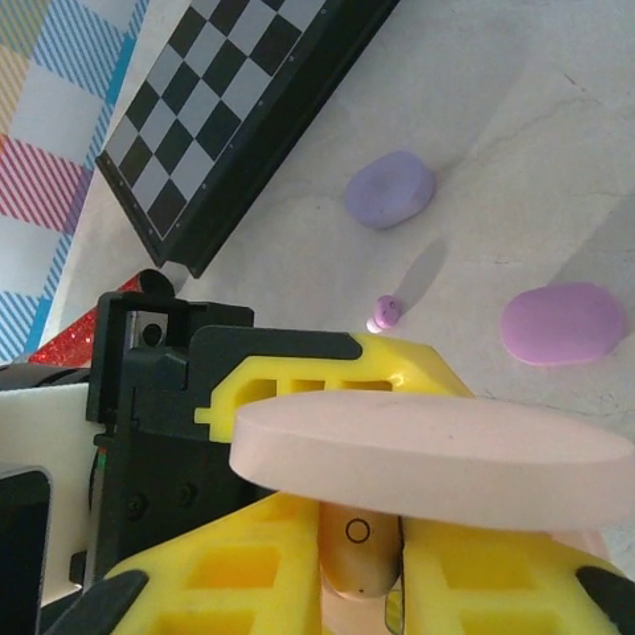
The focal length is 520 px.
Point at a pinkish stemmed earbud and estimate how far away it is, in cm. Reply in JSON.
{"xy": [359, 549], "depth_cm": 8.3}
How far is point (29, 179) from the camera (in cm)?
60.8
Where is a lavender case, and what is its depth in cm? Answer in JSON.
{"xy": [388, 188], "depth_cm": 33.4}
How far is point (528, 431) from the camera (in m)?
0.071
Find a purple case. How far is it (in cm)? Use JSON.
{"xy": [561, 323], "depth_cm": 26.1}
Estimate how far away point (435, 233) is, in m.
0.339
